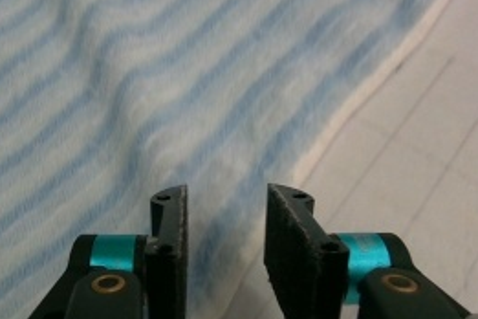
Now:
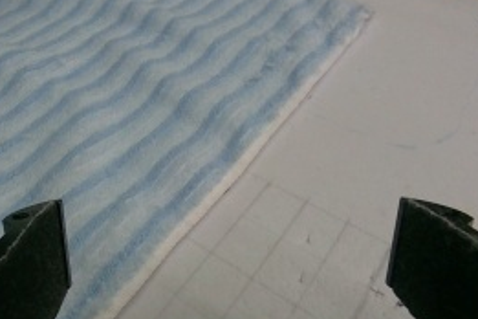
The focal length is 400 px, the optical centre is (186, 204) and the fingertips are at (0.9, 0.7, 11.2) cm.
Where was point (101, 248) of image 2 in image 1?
[269, 115]
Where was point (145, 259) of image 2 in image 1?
[321, 129]
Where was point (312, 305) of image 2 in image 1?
out of view
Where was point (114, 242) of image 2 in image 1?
[284, 108]
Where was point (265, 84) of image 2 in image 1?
out of view
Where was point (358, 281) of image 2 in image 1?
out of view
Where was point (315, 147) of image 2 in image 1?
out of view
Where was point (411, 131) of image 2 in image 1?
out of view
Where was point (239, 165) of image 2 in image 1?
[418, 30]
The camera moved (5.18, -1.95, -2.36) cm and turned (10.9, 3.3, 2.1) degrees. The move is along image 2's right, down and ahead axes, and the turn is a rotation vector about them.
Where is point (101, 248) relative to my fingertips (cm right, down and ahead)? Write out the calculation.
In image 1: (269, 115)
Lens distortion: small
Corrected for the turn = (269, 115) rotated by (-10.9, -3.3, -2.1) degrees = (242, 191)
Parallax in x = 242 - 101 = 141 px
Pixels from centre = 242 - 186 = 56 px
Depth = (focal length * move right - pixels from centre * move ahead) / parallax = (400 * 5.18 - 56 * (-2.36)) / 141 = (2072 - (-132.16)) / 141 = 2204.16 / 141 = 15.6 cm
Right of the camera = (x - centre x) * depth / focal length = (101 - 186) * 15.6 / 400 = -3.3 cm
Down from the camera = (y - centre y) * depth / focal length = (248 - 204) * 15.6 / 400 = 1.7 cm
Offset = (right, down, depth) - fingertips = (-3.3, 1.7, 15.6) - (0.9, 0.7, 11.2) = (-4.2, 1.0, 4.4) cm
Between the fingers? no
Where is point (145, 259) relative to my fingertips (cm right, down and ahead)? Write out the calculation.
In image 1: (321, 129)
Lens distortion: small
Corrected for the turn = (321, 129) rotated by (-10.9, -3.3, -2.1) degrees = (292, 202)
Parallax in x = 292 - 145 = 147 px
Pixels from centre = 292 - 186 = 106 px
Depth = (focal length * move right - pixels from centre * move ahead) / parallax = (400 * 5.18 - 106 * (-2.36)) / 147 = (2072 - (-250.16)) / 147 = 2322.16 / 147 = 15.8 cm
Right of the camera = (x - centre x) * depth / focal length = (145 - 186) * 15.8 / 400 = -1.6 cm
Down from the camera = (y - centre y) * depth / focal length = (259 - 204) * 15.8 / 400 = 2.2 cm
Offset = (right, down, depth) - fingertips = (-1.6, 2.2, 15.8) - (0.9, 0.7, 11.2) = (-2.5, 1.5, 4.6) cm
Between the fingers? no
